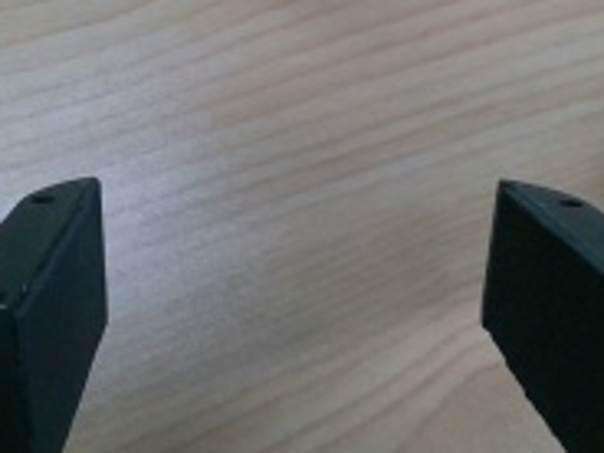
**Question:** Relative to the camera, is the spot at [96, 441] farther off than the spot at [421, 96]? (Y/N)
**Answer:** N.

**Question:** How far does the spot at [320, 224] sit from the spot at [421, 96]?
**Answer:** 39 millimeters.

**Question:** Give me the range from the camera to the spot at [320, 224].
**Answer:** 143 millimeters.

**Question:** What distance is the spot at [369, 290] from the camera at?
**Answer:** 140 millimeters.

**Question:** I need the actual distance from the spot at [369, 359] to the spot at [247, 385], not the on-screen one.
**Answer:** 23 millimeters.

